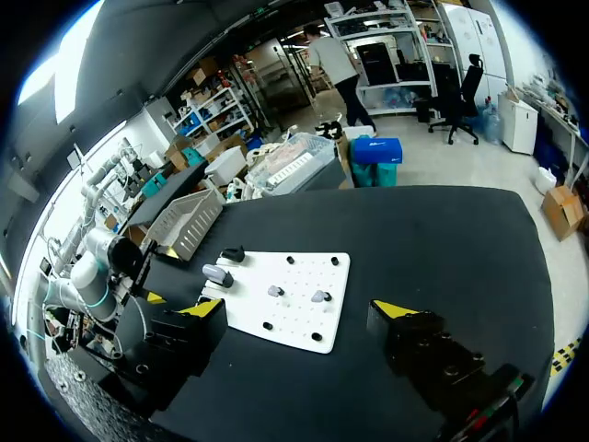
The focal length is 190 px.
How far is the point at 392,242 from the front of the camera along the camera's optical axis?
29.0 centimetres

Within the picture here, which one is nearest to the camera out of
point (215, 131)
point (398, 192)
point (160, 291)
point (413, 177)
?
point (398, 192)

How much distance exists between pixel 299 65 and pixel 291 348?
5.954 meters

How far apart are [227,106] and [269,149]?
8.648 ft

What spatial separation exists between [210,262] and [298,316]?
290 mm

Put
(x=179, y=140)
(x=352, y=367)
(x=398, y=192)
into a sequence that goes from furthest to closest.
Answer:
(x=179, y=140), (x=398, y=192), (x=352, y=367)

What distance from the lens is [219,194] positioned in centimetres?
164.8

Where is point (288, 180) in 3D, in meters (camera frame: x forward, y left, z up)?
(0.700, 0.036, 0.186)

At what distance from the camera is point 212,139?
266.5 centimetres

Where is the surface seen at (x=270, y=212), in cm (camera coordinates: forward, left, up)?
(48.3, 7.1, 4.8)

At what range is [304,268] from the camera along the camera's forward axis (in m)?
0.318

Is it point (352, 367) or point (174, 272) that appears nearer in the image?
point (352, 367)

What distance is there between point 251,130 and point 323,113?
5.184 ft

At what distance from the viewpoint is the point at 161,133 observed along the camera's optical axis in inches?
137.37

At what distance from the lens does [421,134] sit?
1807 mm

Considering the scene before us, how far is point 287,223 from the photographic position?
42.5cm

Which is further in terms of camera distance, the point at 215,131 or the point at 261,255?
the point at 215,131

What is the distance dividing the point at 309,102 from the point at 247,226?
545.7cm

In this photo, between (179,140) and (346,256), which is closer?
(346,256)

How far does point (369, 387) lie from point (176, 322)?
230 mm

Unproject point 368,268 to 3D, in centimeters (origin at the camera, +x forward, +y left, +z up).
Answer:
(28.1, -10.8, -5.7)

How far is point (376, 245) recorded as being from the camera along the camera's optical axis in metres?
0.300

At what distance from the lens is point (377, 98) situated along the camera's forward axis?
226.7 centimetres
